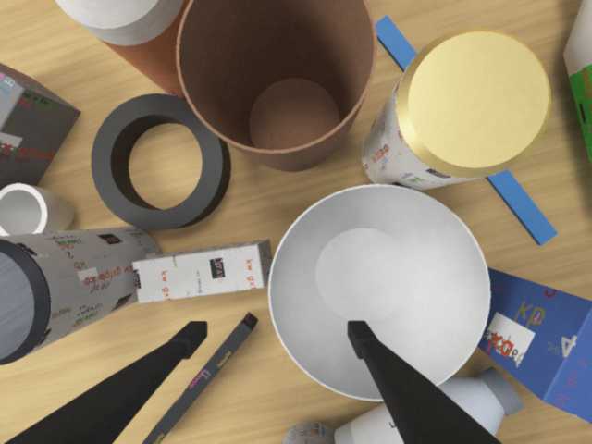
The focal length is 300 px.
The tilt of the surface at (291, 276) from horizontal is 60 degrees.
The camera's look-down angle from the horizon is 86 degrees.
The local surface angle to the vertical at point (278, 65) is 6 degrees.
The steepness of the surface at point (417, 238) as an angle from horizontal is 55 degrees.
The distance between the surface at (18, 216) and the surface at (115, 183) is 0.091 meters.
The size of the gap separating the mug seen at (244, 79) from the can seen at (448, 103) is 0.012 meters.
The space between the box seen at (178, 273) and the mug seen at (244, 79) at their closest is 0.054 meters.
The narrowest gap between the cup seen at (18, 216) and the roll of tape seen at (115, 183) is 0.035 meters.
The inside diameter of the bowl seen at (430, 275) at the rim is 0.136 meters.
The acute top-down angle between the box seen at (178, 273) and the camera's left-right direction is 8 degrees.
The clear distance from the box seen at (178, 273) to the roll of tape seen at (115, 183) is 0.020 meters.
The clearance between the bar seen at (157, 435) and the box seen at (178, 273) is 0.030 meters.
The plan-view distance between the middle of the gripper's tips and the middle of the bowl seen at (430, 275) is 0.057 meters.
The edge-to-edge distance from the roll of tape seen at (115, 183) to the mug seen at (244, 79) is 0.017 meters.
